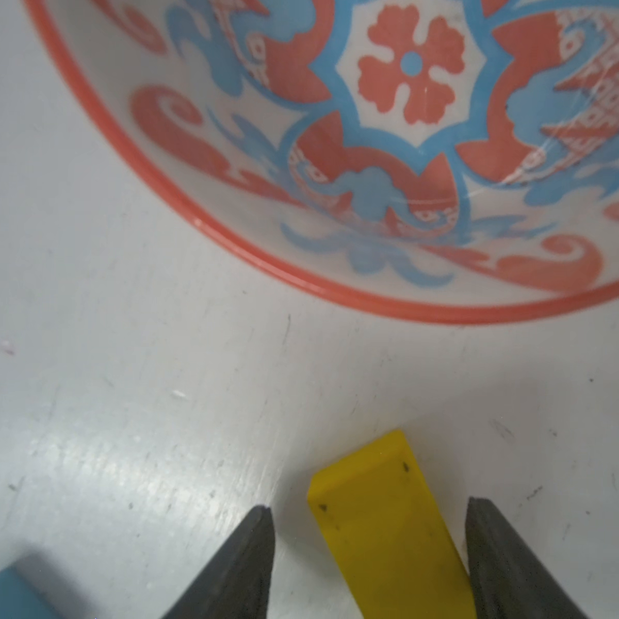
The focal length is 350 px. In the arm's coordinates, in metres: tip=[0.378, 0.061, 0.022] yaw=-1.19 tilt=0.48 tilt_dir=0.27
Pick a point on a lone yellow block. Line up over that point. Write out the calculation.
Lone yellow block: pixel (390, 530)
Where the gripper would land: (362, 521)
Offset right in the image ~ 0.007 m
Offset up in the image ~ 0.001 m
Image right, in the arm's axes = (cos(yaw), sin(yaw)) = (cos(-1.19), sin(-1.19)) = (0.372, -0.928)
Image up, in the arm's axes = (-sin(yaw), cos(yaw)) = (0.928, 0.372)
Move = offset right * image right + offset up * image up = 0.007 * (0.372, -0.928) + 0.001 * (0.928, 0.372) = (0.004, -0.006) m
New position = tip + move = (0.378, 0.061) + (0.004, -0.006) = (0.382, 0.055) m
Distance to move = sqrt(0.004**2 + (-0.006)**2) = 0.007 m
Lined up before the move (within 0.02 m)? 0.007 < 0.02, so yes
